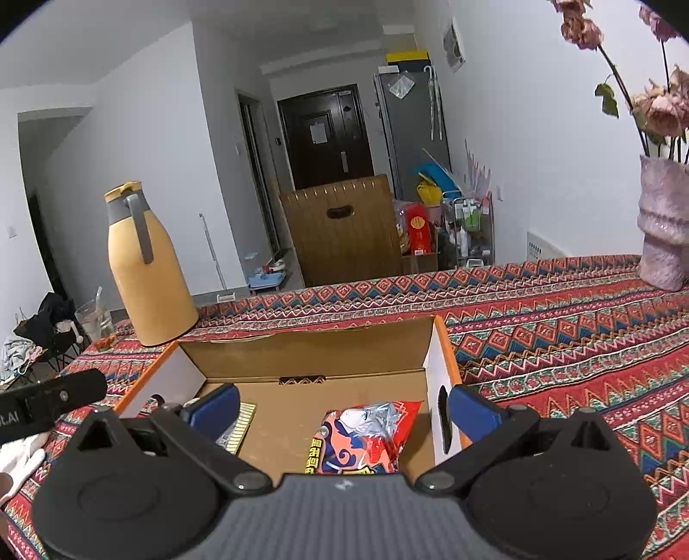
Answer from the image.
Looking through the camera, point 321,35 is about 2891 mm away.
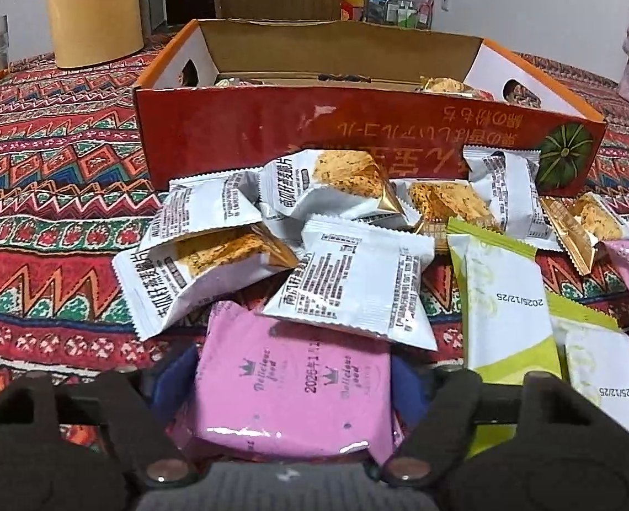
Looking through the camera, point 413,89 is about 422 mm away.
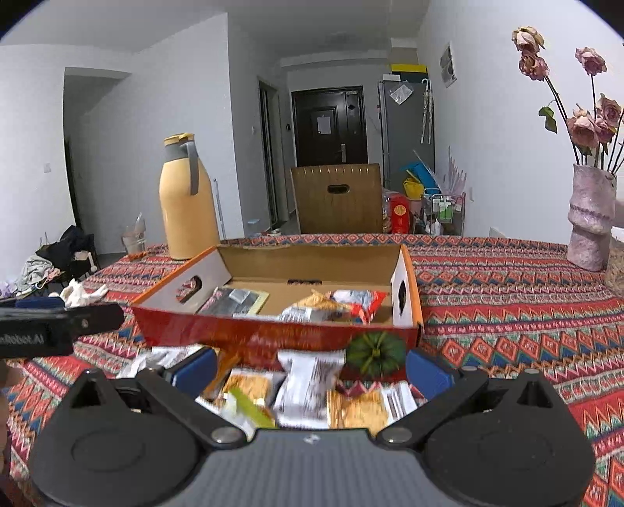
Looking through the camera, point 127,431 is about 49 mm away.
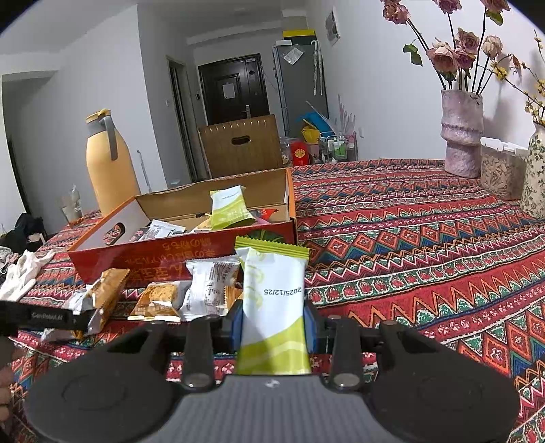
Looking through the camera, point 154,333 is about 80 mm away.
